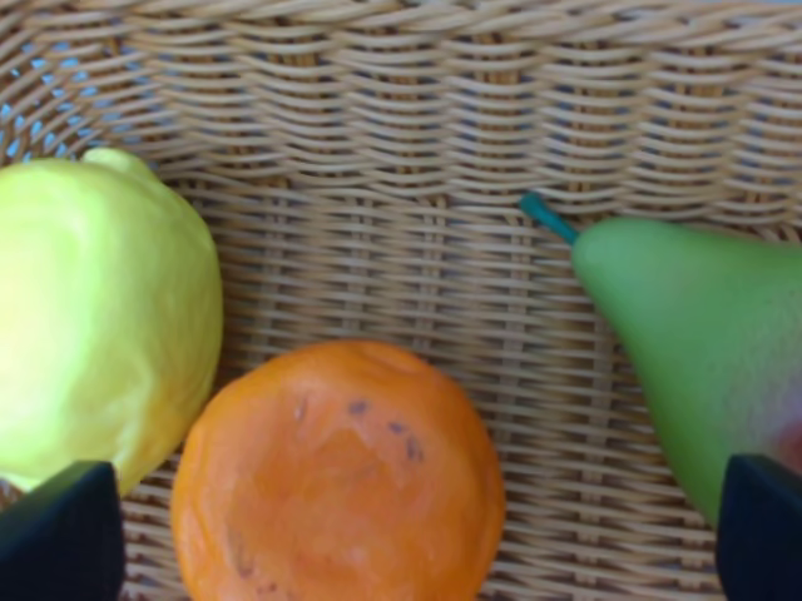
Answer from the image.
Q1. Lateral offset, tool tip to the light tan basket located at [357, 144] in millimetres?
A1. left: 16 mm

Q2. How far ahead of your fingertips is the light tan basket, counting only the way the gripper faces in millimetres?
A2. 110 mm

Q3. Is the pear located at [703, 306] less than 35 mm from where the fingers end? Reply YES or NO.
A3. NO

